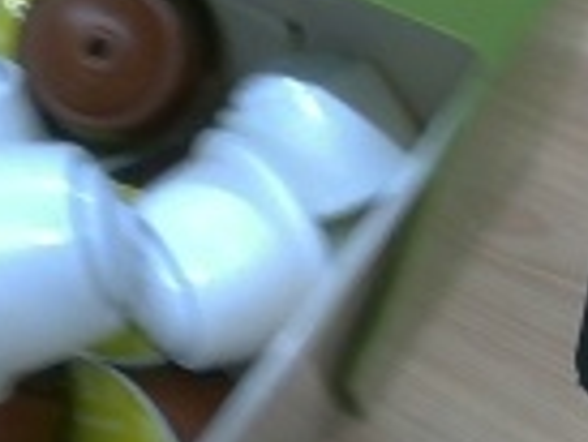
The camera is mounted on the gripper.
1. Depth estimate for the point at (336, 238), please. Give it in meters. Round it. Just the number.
0.20
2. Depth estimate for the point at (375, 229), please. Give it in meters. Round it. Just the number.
0.16
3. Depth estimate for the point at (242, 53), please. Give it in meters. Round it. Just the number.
0.24
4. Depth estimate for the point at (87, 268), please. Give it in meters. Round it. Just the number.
0.17
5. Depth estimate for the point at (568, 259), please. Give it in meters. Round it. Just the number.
0.30
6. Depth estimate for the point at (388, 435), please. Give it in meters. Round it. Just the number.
0.26
